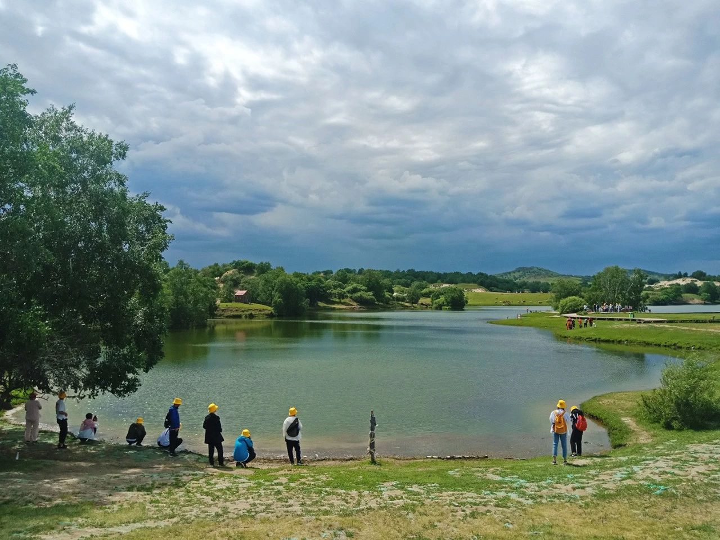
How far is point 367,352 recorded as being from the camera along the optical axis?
63281 mm

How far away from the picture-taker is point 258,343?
7425cm

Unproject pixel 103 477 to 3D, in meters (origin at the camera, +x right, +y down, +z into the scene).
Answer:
(-8.06, 6.52, 16.23)

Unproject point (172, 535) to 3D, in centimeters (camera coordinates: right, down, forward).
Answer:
(-388, 550, 1070)

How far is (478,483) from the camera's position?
51.8 ft

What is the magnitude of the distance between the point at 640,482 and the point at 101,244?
2243 cm

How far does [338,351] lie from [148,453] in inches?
1718

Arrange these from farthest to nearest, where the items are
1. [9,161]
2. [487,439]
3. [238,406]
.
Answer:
[238,406] → [487,439] → [9,161]

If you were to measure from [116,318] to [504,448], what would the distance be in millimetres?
19673

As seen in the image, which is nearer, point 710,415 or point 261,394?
point 710,415

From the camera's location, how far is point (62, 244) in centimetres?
2219

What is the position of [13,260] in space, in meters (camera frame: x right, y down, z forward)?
(-12.40, -0.33, 18.50)

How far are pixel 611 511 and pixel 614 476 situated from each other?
13.5 ft

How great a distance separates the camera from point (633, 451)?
830 inches

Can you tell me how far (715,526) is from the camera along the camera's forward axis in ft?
36.4

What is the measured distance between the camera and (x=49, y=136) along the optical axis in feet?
76.8

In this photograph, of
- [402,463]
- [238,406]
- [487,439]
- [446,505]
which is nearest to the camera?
[446,505]

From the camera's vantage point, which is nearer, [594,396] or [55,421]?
[55,421]

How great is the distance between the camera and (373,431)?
869 inches

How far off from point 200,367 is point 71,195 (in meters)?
29.6

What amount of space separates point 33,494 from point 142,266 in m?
12.8

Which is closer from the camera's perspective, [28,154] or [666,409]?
[28,154]

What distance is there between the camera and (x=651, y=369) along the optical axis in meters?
49.8
